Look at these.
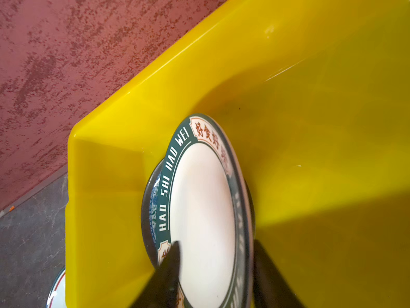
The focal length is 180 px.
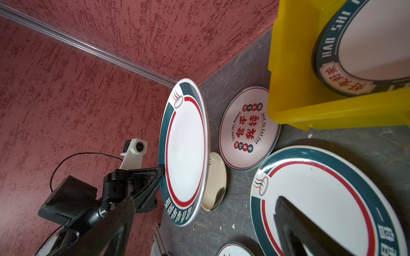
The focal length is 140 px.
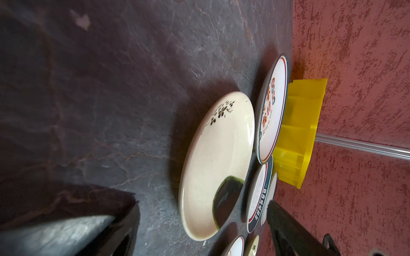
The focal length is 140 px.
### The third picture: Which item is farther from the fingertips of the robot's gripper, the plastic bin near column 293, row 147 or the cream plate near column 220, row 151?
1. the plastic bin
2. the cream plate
1

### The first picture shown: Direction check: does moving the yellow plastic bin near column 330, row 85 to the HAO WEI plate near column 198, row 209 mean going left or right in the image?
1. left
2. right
1

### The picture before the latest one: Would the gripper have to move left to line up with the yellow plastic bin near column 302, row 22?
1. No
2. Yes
1

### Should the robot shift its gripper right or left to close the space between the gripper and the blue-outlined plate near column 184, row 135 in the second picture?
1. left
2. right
1

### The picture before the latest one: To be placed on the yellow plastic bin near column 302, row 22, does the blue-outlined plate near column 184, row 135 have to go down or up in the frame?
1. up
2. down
1

